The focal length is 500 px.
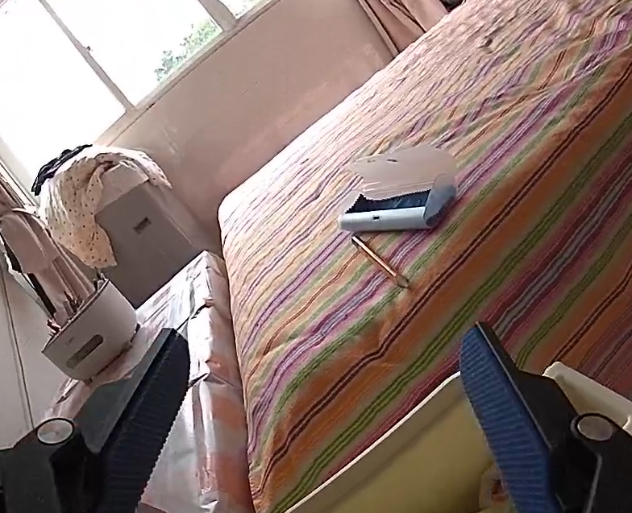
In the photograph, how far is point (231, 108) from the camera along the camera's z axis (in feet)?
9.107

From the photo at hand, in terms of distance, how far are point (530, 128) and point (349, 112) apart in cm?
90.4

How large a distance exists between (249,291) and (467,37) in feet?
2.582

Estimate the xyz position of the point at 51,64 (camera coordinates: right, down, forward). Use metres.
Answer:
(-1.573, -1.091, 2.472)

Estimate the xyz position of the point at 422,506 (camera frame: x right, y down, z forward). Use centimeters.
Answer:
(6.1, 15.0, 26.4)

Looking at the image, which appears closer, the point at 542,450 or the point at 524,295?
the point at 542,450

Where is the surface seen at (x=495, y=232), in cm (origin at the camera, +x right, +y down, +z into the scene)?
(14.2, -1.7, 37.5)

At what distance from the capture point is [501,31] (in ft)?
2.729

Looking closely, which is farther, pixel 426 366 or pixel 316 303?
pixel 316 303

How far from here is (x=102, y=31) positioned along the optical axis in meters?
2.523

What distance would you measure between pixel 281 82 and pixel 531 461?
2.935 metres

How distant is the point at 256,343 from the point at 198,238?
198.2cm

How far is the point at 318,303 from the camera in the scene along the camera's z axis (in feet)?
1.567

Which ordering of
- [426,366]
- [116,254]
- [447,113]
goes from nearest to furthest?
[426,366] → [447,113] → [116,254]

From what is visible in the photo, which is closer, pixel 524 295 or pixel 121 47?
pixel 524 295

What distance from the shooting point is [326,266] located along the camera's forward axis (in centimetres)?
53.0

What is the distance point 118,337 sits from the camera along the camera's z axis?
3.009 ft

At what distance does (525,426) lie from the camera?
0.270 feet

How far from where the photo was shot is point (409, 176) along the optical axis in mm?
462

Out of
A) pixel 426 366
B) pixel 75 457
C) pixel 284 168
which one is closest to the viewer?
pixel 75 457

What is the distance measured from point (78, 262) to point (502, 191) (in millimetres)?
2099

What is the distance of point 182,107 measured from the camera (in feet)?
8.895

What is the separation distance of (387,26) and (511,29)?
2113mm
